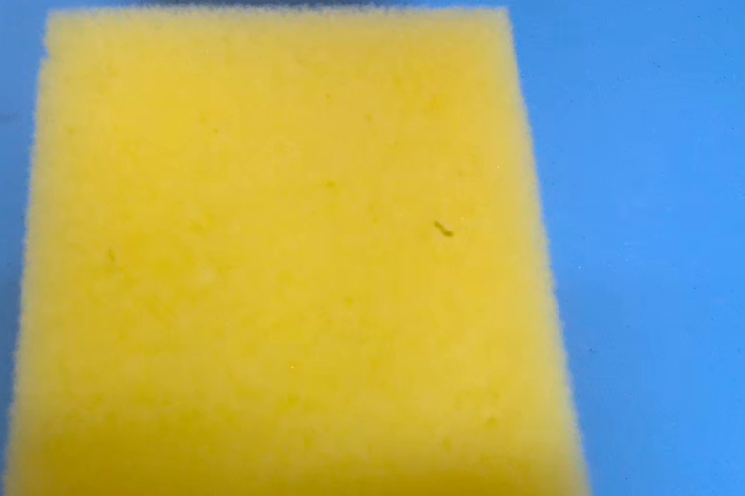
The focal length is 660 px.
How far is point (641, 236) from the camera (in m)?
0.120
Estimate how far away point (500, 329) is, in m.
0.083
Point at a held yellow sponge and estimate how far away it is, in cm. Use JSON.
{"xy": [281, 302], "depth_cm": 8.3}
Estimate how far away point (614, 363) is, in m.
0.112
